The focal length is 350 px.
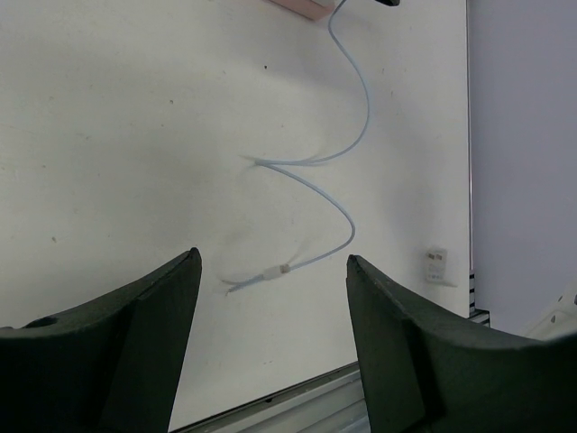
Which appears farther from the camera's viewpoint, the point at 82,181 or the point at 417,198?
the point at 417,198

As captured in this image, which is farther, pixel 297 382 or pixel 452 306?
pixel 452 306

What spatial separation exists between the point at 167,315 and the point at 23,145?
204 mm

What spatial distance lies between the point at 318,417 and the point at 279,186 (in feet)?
0.895

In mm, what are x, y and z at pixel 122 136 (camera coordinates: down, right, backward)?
(-65, -130, -276)

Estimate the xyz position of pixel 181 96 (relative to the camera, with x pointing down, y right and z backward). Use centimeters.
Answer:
(-10.8, -9.3, -30.8)

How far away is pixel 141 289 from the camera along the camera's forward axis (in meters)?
0.100

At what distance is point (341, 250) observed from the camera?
1.450 feet

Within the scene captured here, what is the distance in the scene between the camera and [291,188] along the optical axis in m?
0.390

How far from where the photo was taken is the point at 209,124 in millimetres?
325

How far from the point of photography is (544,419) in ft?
0.131

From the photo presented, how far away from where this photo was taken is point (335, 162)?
1.436ft

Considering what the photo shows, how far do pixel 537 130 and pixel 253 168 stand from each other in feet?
2.023

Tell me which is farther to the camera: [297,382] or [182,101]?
[297,382]

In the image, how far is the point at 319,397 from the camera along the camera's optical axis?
413mm

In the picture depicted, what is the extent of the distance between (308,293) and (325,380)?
11.1 cm

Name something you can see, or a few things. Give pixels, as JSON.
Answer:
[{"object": "thin pale cable", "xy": [367, 100]}]

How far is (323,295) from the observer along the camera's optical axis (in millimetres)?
420
